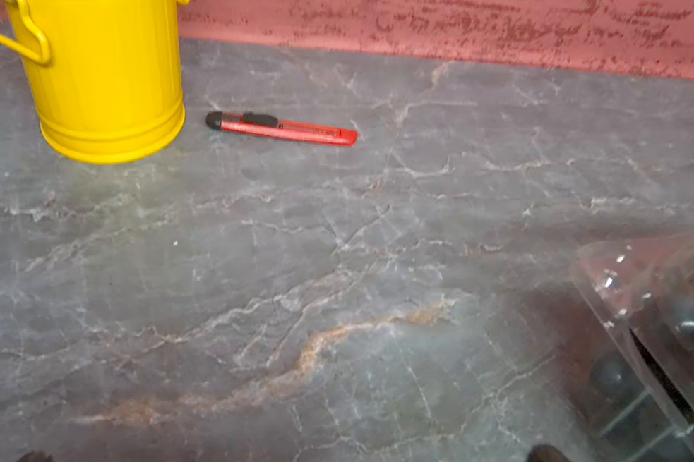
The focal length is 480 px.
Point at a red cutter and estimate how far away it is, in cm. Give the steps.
Position in the image: (280, 128)
Edge pixels: (206, 118), (356, 138)
Span in pixels = sqrt((356 - 206)^2 + (138 - 118)^2) = 151 px
Real span: about 10.3 cm
Depth = focal length * real span / span in pixels = 480 * 10.3 / 151 = 32.7 cm
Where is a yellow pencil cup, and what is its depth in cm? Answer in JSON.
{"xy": [93, 26], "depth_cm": 23.6}
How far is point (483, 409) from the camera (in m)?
0.208
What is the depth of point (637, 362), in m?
0.163
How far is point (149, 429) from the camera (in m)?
0.190
